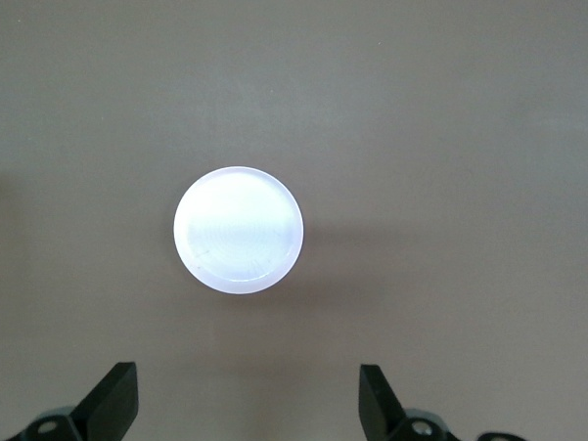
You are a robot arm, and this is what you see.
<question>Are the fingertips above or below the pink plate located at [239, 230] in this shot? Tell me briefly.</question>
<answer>In the shot, the fingertips are below the pink plate located at [239, 230].</answer>
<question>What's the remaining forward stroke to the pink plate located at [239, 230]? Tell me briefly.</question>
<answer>Looks like 15.3 inches.</answer>
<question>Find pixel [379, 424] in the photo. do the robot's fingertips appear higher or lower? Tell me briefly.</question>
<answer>The robot's fingertips are higher in the photo.</answer>
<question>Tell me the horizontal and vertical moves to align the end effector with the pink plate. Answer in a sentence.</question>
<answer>Translate 1.6 inches to the left and 0.9 inches up.</answer>
